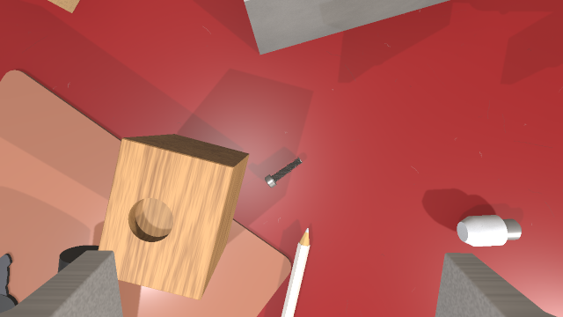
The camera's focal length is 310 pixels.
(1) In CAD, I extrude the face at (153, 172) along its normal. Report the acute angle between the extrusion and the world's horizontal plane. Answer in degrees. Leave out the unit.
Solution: 90
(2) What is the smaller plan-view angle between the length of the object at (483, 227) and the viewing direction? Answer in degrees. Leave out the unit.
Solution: 87
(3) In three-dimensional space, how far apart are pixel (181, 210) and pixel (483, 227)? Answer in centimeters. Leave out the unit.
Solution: 20
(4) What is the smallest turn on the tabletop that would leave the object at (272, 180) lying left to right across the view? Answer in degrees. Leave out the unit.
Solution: 36
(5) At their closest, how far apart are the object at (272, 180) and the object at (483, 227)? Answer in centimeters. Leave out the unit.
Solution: 12
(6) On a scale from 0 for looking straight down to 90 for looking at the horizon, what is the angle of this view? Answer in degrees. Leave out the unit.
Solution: 6
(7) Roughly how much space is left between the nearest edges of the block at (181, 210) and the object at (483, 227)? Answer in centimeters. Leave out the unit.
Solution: 16
